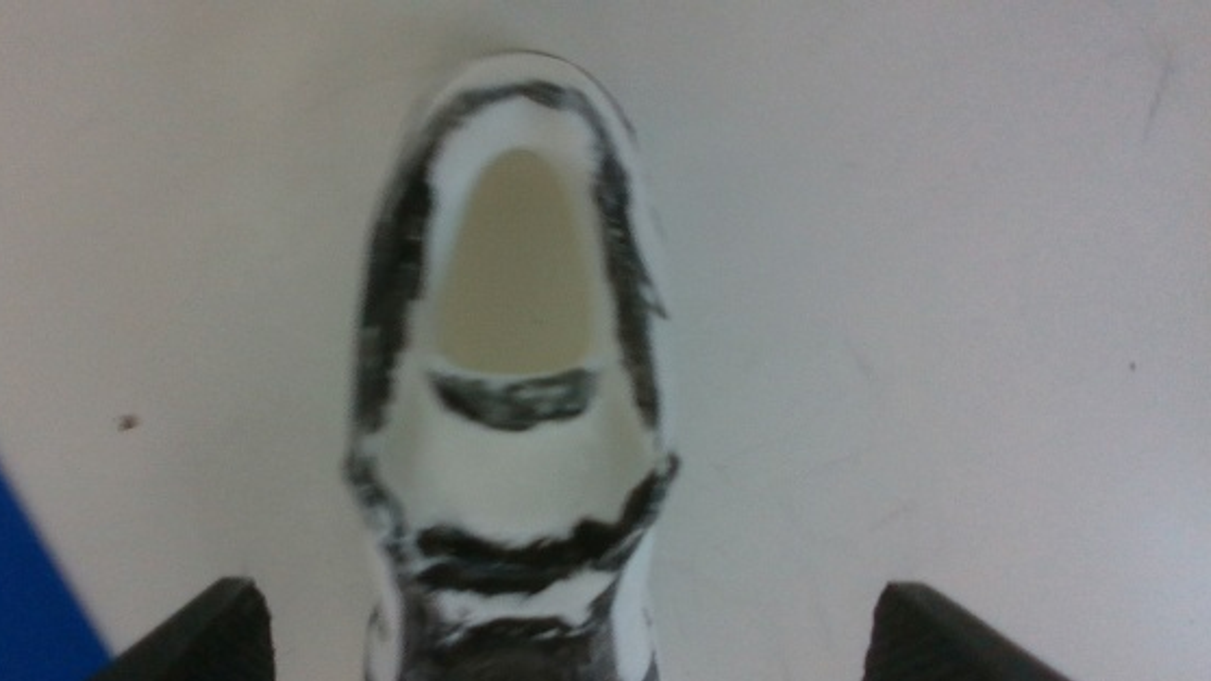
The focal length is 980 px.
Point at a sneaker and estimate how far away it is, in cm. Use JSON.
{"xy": [514, 436], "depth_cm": 14.0}
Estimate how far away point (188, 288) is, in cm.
19.5
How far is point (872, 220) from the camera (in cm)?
19.4
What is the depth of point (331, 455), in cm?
20.0
